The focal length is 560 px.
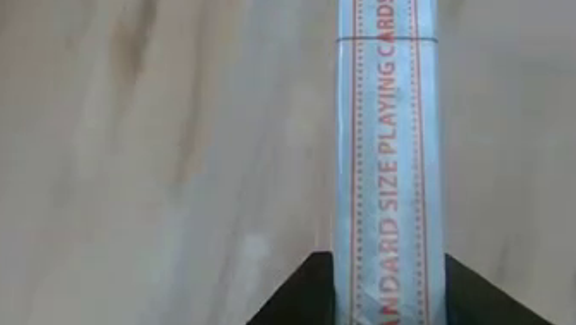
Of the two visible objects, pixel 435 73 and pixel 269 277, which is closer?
pixel 435 73

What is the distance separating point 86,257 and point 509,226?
0.447 feet

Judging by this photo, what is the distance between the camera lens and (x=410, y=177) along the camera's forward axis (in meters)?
0.091

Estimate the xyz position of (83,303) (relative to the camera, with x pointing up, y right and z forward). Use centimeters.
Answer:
(-4.4, -6.3, 17.5)

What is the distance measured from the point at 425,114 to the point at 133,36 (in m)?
0.129

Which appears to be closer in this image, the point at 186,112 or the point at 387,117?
the point at 387,117

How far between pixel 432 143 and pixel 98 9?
0.144 metres

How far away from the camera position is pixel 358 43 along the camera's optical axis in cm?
10.2

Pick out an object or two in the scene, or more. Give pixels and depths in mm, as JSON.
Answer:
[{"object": "pink-backed card pack", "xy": [389, 181], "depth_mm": 91}]

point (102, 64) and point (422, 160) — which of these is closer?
point (422, 160)

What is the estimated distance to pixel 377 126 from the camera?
9.5 cm

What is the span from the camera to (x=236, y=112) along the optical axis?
187mm

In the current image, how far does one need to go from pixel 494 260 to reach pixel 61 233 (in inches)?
5.46

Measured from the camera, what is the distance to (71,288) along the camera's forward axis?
17.6 cm

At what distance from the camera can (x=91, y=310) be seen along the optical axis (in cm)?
17.4

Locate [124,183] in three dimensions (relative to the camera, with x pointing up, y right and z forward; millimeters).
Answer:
(-7, -52, 183)

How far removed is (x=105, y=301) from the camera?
17.5 cm

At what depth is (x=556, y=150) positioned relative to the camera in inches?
7.21
